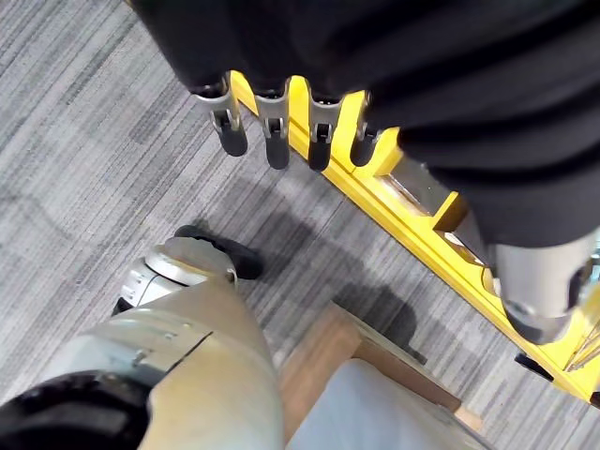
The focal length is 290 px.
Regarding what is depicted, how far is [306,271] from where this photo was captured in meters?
0.64

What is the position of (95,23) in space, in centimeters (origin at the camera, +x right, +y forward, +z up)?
(-37.2, 50.9, 38.7)

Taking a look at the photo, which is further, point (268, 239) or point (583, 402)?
point (583, 402)

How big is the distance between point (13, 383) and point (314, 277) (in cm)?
60.3

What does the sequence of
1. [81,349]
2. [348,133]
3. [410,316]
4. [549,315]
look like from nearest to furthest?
[549,315] < [81,349] < [348,133] < [410,316]

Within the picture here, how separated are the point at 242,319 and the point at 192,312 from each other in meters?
0.06

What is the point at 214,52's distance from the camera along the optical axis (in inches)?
2.83

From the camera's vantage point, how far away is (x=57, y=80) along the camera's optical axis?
1.671 feet

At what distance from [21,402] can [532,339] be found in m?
0.18

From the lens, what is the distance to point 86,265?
0.55 m

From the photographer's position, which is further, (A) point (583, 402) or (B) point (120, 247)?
(A) point (583, 402)

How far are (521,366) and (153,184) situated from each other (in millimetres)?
1027

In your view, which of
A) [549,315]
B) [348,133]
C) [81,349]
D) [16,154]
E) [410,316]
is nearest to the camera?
[549,315]

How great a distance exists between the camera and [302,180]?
60.9 centimetres

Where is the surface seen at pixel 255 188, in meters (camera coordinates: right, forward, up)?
(-0.104, 0.593, 0.111)

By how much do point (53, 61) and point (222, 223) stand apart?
39.8 cm

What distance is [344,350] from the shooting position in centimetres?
58.3

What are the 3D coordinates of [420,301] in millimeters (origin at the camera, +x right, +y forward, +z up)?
(274, 706, -139)

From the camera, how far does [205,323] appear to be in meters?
0.20

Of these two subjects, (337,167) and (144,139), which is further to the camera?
(144,139)

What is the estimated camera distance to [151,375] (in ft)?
0.43

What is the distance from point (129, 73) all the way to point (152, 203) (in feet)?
0.77

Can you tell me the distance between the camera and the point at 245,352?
192 mm
